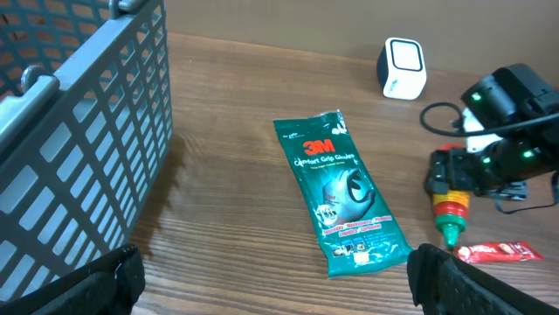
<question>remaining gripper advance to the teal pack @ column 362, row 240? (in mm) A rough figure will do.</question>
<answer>234 mm</answer>
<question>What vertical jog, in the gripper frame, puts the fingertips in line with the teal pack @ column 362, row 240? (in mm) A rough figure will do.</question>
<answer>204 mm down</answer>
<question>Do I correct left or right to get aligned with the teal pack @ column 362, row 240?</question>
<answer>right</answer>
